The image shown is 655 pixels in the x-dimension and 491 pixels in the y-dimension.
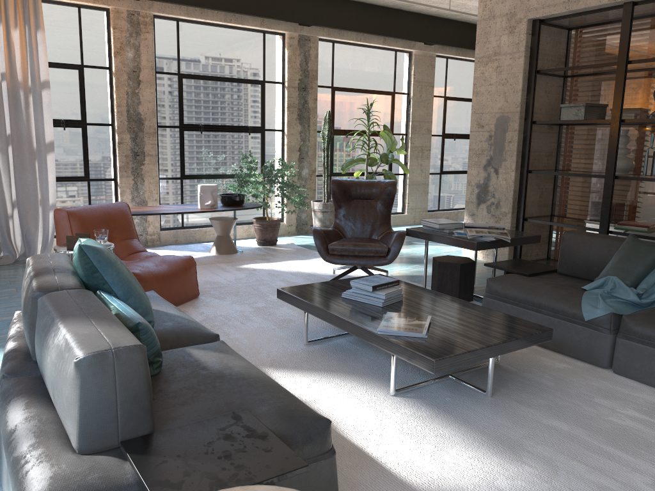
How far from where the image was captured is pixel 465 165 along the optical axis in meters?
9.85

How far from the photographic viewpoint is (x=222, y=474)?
61.6 inches

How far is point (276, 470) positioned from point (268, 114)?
6.49 m

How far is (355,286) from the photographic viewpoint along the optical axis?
11.7 feet

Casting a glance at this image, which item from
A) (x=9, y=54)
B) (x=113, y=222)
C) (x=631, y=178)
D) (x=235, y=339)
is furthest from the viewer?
(x=9, y=54)

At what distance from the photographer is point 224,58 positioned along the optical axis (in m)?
7.13

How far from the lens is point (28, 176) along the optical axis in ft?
19.0

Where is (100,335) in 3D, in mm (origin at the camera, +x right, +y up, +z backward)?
(-710, -282, -1770)

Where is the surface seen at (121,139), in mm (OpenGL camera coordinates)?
(-2361, 1223, -6513)

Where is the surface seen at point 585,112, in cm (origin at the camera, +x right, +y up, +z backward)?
(247, 128, -543)

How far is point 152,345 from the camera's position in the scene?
7.35 ft

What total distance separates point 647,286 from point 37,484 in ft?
11.0

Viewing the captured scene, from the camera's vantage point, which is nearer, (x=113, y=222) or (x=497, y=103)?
(x=113, y=222)

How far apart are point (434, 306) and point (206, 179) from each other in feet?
14.9

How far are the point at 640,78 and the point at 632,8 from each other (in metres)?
0.82

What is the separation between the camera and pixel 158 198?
687 centimetres

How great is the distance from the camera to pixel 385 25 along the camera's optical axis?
8.09 metres

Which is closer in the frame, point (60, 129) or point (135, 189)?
point (60, 129)

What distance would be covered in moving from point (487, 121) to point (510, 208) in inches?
39.7

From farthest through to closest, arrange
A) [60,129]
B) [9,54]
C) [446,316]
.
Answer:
[60,129], [9,54], [446,316]

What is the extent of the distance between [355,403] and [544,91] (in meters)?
4.60

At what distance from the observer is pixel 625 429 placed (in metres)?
2.64
